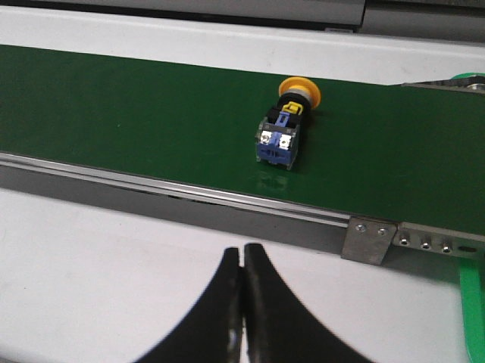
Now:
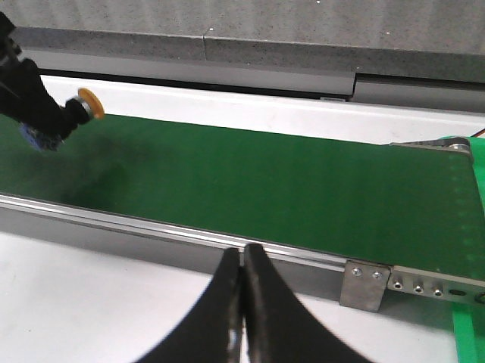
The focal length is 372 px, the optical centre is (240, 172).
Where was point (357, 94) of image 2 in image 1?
[366, 24]
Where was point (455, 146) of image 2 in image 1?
[474, 86]
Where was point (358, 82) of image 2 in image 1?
[367, 10]
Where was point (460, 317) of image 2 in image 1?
[467, 272]
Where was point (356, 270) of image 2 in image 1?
[360, 226]
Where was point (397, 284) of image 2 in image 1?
[403, 241]
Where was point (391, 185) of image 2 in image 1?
[402, 132]
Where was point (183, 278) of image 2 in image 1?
[179, 232]
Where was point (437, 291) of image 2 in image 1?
[446, 248]
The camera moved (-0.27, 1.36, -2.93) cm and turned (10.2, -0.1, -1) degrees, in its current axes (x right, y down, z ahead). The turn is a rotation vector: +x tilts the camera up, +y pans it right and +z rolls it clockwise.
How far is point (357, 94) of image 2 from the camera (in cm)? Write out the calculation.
Match in image 1: (366, 24)
Lens distortion: small
Without the rotation = (366, 24) rotated by (-10.2, 0.1, 1) degrees = (362, 98)
Parallax in x = 362 - 357 = 5 px, too small to triangulate
Depth by eye: about 56.8 cm
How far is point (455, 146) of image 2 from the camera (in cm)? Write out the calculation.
Match in image 1: (474, 86)
Lens distortion: small
Without the rotation = (474, 86) rotated by (-10.2, 0.1, 1) degrees = (470, 158)
Parallax in x = 470 - 455 = 15 px
Pixels from centre = 470 - 240 = 230 px
Depth = (focal length * move right - pixels from centre * move ahead) / parallax = (372 * (-0.27) - 230 * (-2.93)) / 15 = (-100.44 - (-673.9)) / 15 = 573.46 / 15 = 38.2 cm
